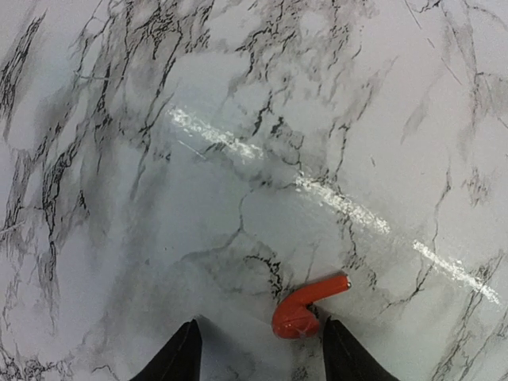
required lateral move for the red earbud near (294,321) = right
